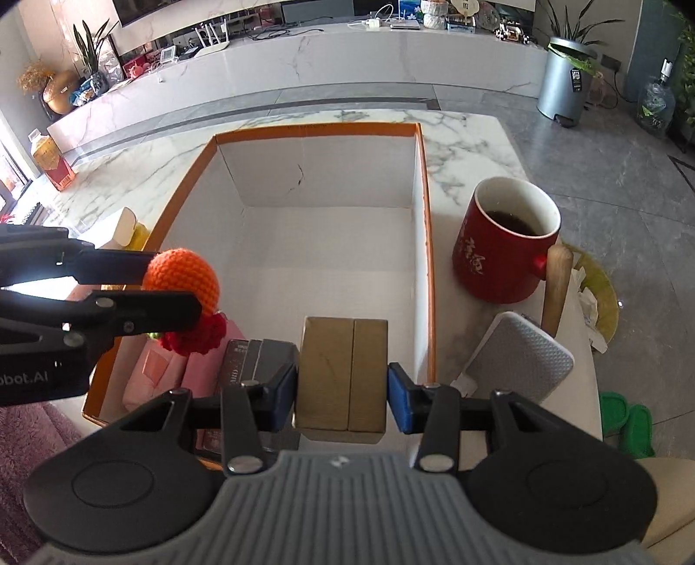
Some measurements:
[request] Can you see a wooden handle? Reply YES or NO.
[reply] YES
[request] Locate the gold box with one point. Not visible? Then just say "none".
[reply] (343,374)
